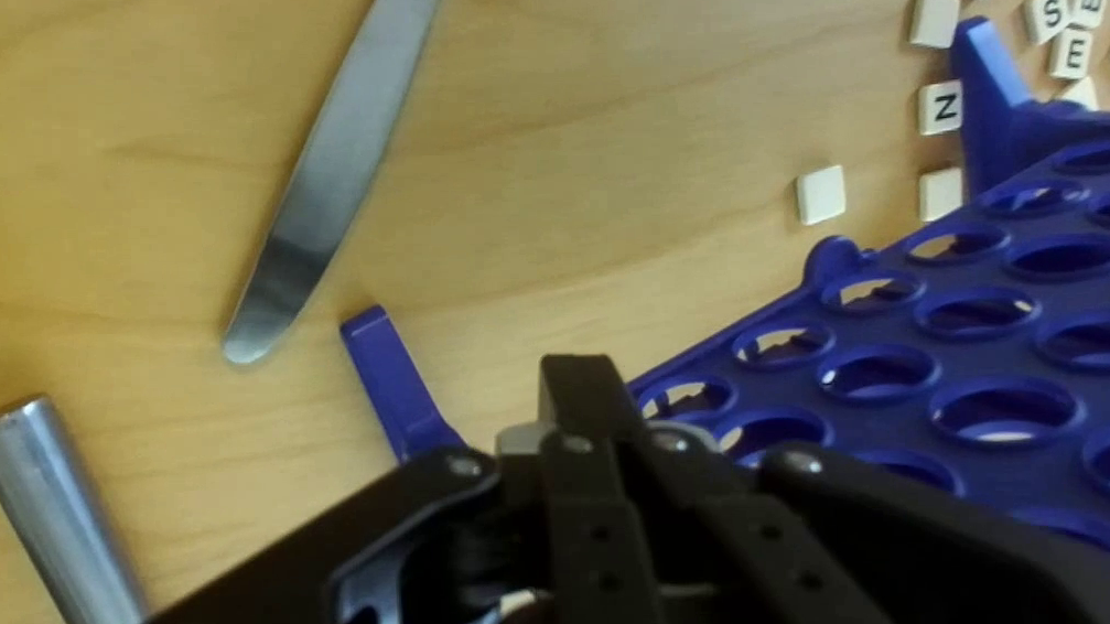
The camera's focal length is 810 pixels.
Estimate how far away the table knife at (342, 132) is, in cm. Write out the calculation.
Actual size ~ 2.2 cm
Opposite edges: (315, 121), (384, 151)
Size in pixels = sqrt((384 - 315)**2 + (151 - 121)**2) = 75 px
Depth = focal length * actual size / size in pixels = 810 * 2.2 / 75 = 23.8 cm
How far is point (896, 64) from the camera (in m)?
0.311
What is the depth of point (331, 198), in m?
0.239
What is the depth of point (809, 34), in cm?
29.5
